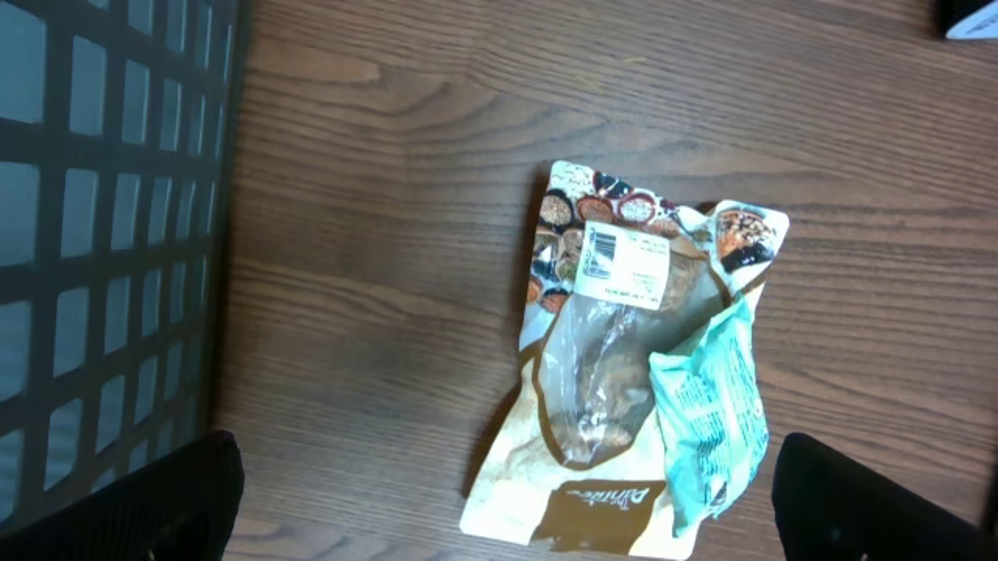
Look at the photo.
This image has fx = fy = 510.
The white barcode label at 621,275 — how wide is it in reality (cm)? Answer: Approx. 4.9 centimeters.
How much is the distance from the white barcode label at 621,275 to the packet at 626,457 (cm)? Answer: Approx. 10.8 centimeters.
